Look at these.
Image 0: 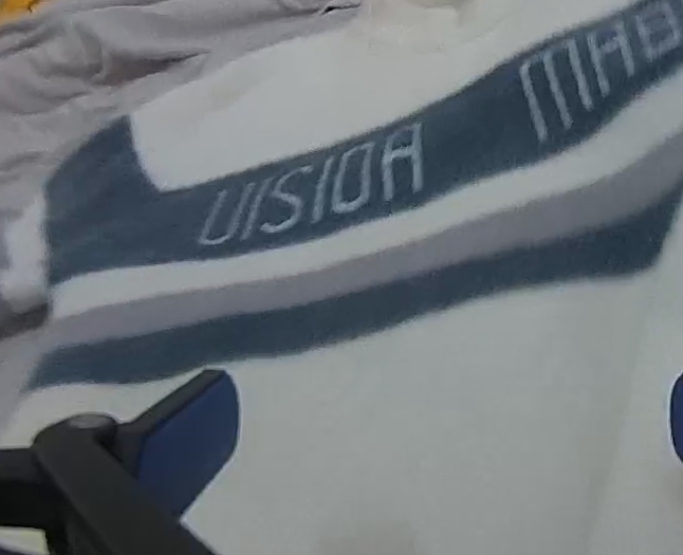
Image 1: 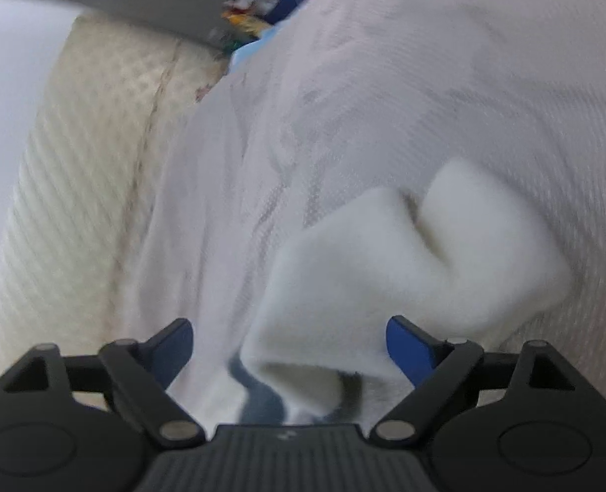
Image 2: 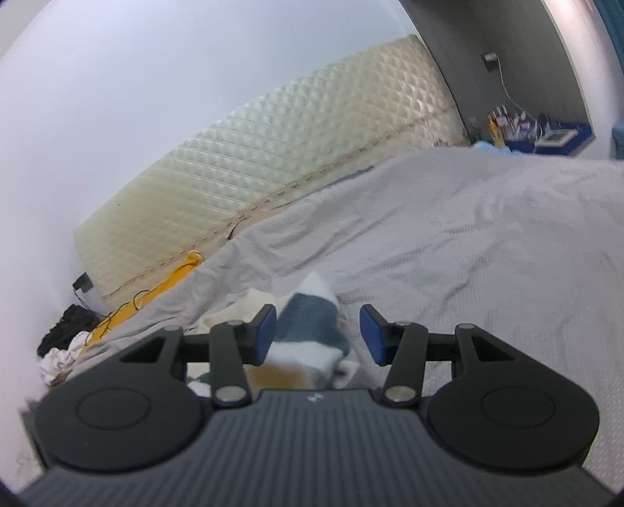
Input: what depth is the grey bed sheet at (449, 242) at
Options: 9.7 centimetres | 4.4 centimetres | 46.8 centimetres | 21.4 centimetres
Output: 46.8 centimetres
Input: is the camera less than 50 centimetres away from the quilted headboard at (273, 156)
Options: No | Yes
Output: No
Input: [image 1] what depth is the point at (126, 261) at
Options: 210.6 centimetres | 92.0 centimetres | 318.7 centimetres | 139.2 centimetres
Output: 92.0 centimetres
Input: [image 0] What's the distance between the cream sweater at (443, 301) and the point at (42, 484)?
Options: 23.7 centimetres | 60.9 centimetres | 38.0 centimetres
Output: 23.7 centimetres
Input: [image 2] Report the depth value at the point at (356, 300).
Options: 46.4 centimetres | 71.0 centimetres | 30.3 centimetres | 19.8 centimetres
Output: 46.4 centimetres
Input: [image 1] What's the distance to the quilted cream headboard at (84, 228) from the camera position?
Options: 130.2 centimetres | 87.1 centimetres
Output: 87.1 centimetres
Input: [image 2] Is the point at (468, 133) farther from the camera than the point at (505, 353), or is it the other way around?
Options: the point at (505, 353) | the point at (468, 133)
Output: the point at (468, 133)
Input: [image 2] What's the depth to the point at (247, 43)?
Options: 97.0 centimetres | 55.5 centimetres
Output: 97.0 centimetres
